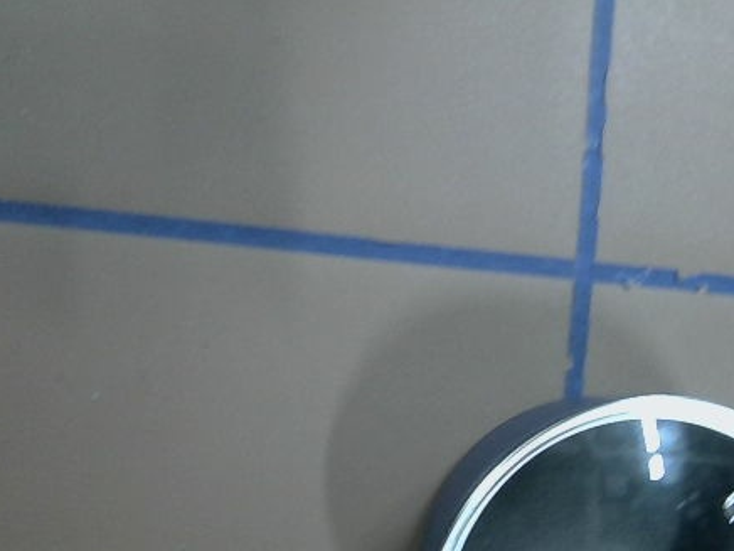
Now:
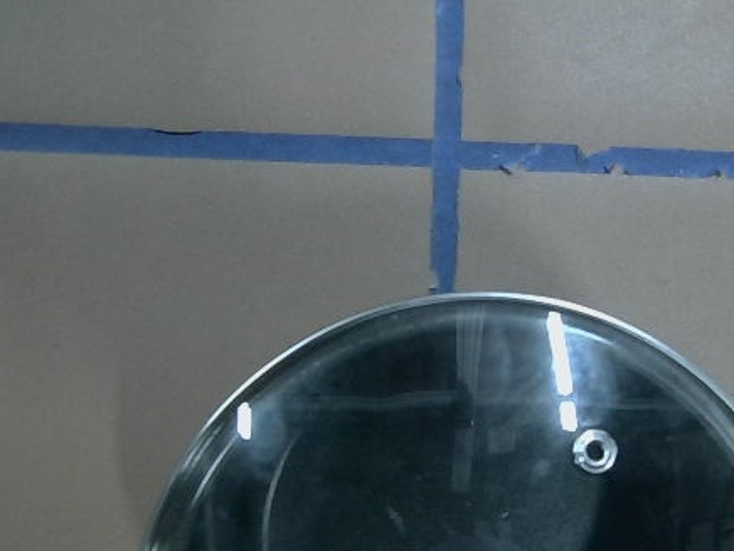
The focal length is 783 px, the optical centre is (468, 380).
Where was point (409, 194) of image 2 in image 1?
[556, 299]
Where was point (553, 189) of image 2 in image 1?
[658, 301]
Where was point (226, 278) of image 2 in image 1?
[417, 355]
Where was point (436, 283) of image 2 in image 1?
[571, 367]
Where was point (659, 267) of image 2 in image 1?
[729, 361]
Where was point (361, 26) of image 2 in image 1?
[528, 172]
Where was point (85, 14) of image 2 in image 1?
[320, 146]
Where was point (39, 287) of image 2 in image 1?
[271, 355]
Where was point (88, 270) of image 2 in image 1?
[311, 344]
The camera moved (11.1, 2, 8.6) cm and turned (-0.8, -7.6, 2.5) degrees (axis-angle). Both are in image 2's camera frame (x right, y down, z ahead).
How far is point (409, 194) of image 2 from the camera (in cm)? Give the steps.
In image 1: (556, 299)
Lens distortion: small
Corrected for the turn = (556, 299) rotated by (0.8, 7.6, -2.5) degrees = (660, 280)
Disparity in x = 660 - 409 = 251 px
Pixels from centre = 660 - 468 = 192 px
Depth = (focal length * move right - pixels from centre * move ahead) / disparity = (783 * 11.1 - 192 * 8.6) / 251 = (8691.3 - 1651.2) / 251 = 7040.1 / 251 = 28.0 cm
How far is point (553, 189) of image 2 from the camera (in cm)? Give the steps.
In image 1: (658, 301)
Lens distortion: small
Corrected for the turn = (658, 301) rotated by (0.8, 7.6, -2.5) degrees = (769, 275)
Disparity in x = 769 - 553 = 216 px
Pixels from centre = 769 - 468 = 301 px
Depth = (focal length * move right - pixels from centre * move ahead) / disparity = (783 * 11.1 - 301 * 8.6) / 216 = (8691.3 - 2588.6) / 216 = 6102.7 / 216 = 28.3 cm
